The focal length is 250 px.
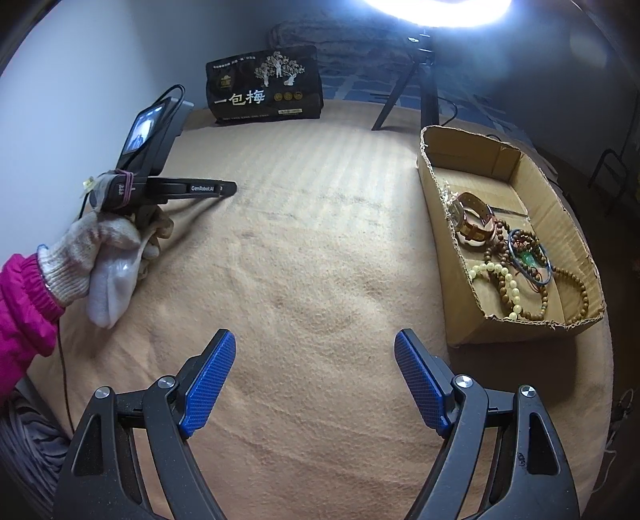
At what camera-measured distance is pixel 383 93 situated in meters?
0.551

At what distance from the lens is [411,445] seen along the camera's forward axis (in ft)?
0.429

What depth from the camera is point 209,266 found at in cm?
23.4

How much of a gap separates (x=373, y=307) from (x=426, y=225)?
0.368 feet

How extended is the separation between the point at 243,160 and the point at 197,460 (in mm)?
383

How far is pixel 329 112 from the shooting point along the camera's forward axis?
0.431 m

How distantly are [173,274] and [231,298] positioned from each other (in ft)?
0.267

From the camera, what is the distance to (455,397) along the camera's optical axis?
66mm

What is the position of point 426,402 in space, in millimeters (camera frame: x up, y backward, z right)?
(-50, -73, 41)

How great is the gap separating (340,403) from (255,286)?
0.407 feet

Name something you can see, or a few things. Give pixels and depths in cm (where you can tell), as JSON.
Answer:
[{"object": "shallow cardboard box", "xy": [435, 176]}, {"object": "pale wall", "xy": [80, 80]}, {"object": "brown-strapped watch", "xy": [473, 218], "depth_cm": 23.7}, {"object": "small screen", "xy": [140, 130], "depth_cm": 16.7}, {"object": "dark bangle", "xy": [532, 256]}, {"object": "pink sleeve", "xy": [20, 315]}]

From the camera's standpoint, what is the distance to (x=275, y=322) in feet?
0.642

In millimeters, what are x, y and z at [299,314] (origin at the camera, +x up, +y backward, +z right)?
(-40, -198, -12)

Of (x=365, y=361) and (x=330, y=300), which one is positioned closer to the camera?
(x=365, y=361)

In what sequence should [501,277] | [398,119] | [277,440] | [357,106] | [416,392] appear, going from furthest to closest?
[357,106] > [398,119] > [501,277] > [277,440] > [416,392]

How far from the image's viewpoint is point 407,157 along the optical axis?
0.319 metres

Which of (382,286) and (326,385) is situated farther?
(382,286)

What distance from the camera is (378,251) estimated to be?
0.741 ft
